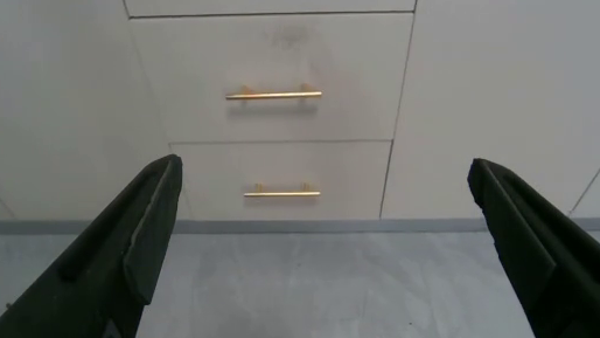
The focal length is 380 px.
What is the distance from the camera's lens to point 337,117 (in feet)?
2.123

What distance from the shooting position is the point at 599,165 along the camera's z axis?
735mm

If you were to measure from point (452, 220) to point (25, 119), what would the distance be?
85.7 centimetres

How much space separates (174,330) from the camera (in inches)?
27.99

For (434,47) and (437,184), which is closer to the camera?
(434,47)

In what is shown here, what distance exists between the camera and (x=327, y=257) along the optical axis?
79.6cm

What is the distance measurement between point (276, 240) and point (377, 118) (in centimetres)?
35.5

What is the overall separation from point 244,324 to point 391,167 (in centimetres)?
40.6

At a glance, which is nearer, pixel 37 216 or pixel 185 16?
pixel 185 16

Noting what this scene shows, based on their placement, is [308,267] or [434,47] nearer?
[434,47]

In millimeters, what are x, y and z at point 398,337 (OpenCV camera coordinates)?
(176, 301, 677)

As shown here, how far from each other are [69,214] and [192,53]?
549mm

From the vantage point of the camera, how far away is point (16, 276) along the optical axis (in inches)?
31.91

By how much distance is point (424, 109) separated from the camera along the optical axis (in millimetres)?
633

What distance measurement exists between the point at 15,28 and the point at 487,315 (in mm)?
895

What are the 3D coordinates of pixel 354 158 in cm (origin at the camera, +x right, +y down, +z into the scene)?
(10.1, -1.9, 71.4)

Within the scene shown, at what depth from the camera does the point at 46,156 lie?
0.731 metres

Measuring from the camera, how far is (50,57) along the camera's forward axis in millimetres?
580

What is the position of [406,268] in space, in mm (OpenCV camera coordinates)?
(215, 200, 767)

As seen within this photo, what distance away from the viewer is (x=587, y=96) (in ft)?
2.026

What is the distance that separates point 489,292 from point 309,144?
1.459 ft
